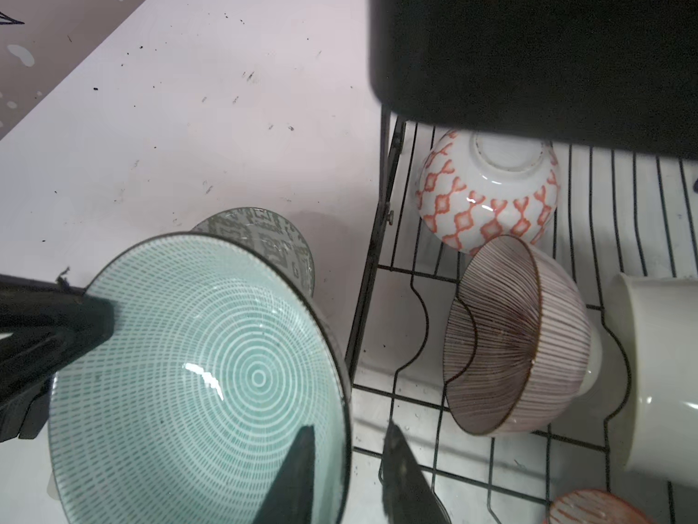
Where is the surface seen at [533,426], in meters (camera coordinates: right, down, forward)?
(0.092, 0.077, 0.156)

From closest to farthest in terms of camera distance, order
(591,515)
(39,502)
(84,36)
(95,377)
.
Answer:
(95,377) < (591,515) < (39,502) < (84,36)

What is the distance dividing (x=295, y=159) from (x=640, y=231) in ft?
1.072

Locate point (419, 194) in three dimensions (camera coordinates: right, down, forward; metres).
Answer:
(0.059, -0.053, 0.263)

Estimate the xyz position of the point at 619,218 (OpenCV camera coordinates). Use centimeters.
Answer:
(24.1, -3.6, 27.8)

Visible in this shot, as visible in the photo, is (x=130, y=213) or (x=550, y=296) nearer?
(x=550, y=296)

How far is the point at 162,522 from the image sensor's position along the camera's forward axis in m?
0.120

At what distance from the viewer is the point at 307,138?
34.3 cm

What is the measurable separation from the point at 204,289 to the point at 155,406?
0.056 metres

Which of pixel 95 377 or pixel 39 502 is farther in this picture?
pixel 39 502

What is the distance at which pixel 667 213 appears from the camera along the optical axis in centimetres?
27.5

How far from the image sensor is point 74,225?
326 millimetres

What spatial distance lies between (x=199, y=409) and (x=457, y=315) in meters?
0.187

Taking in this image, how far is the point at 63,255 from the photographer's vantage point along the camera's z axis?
12.41 inches

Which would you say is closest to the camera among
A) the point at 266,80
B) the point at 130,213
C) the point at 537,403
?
the point at 537,403

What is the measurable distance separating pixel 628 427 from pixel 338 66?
0.401 meters

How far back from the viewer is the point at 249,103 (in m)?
0.367

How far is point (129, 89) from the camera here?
0.392m

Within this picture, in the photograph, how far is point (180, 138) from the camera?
35.7cm

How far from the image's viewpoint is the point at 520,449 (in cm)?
22.5

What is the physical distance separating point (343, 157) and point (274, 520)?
308mm

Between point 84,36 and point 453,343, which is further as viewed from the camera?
point 84,36

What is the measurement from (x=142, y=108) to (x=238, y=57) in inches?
5.17
